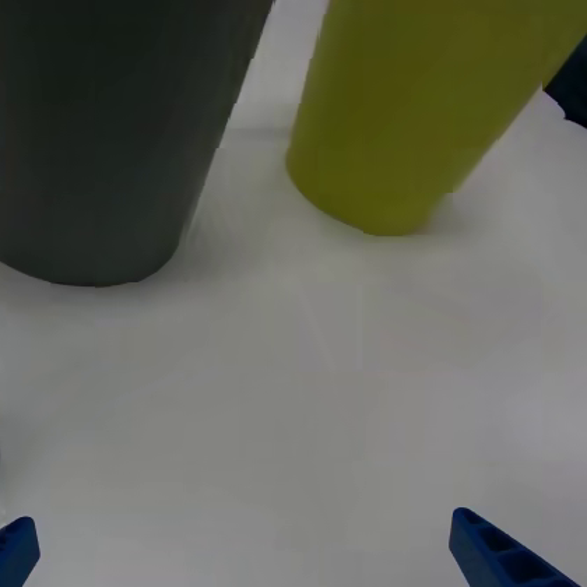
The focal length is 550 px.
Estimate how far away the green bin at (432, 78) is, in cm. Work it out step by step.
Actual size ≈ 16.6 cm
Edge pixels: (318, 36), (533, 94)
Size in the image = sqrt((533 - 318)^2 + (94 - 36)^2) = 223 px
Distance = focal length * actual size / size in the image = 550 * 16.6 / 223 = 40.9 cm
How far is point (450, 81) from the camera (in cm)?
37.2
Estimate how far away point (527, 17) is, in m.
0.33
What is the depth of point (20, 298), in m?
0.35
